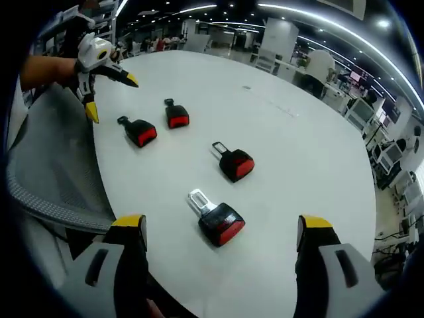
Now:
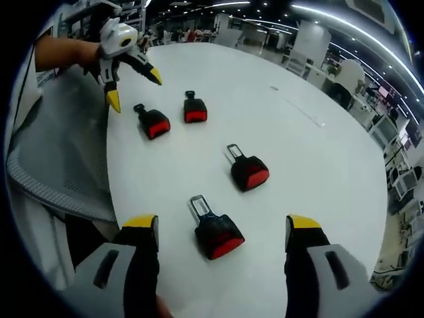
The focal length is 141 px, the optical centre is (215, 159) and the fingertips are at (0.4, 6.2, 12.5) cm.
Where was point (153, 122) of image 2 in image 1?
[141, 131]
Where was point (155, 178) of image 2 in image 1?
[149, 181]
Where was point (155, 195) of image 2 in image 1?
[152, 196]
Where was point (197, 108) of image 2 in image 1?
[178, 114]
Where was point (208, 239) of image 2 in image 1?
[211, 228]
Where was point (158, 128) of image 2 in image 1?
[146, 136]
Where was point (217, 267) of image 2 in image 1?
[224, 252]
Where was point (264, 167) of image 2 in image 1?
[248, 158]
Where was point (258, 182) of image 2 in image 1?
[246, 171]
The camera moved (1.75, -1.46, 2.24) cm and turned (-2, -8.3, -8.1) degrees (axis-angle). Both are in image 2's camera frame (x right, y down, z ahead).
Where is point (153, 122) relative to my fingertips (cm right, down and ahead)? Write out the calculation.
Match in image 1: (141, 131)
Lens distortion: too large to triangulate
Estimated depth: about 25.4 cm
Right of the camera: about -12.3 cm
Down from the camera: about -7.2 cm
From the fingertips = (right, down, depth) - fingertips = (-12.3, -7.2, 25.4) - (0.4, 6.2, 12.5) = (-12.7, -13.4, 12.9) cm
Between the fingers? no
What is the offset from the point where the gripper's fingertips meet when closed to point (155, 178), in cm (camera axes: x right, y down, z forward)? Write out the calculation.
Match in image 1: (149, 181)
Lens distortion: small
With the camera's turn undone = (149, 181) rotated by (2, 8.3, 8.1) degrees = (171, 167)
Parallax in x = 171 - 155 = 16 px
Pixels from centre = 171 - 215 = -44 px
Depth = (focal length * move right - pixels from centre * move ahead) / parallax = (141 * 1.75 - (-44) * 2.24) / 16 = (246.75 - (-98.56)) / 16 = 345.31 / 16 = 21.6 cm
Right of the camera: about -9.9 cm
Down from the camera: about 3.2 cm
From the fingertips = (right, down, depth) - fingertips = (-9.9, 3.2, 21.6) - (0.4, 6.2, 12.5) = (-10.3, -3.0, 9.1) cm
Between the fingers? no
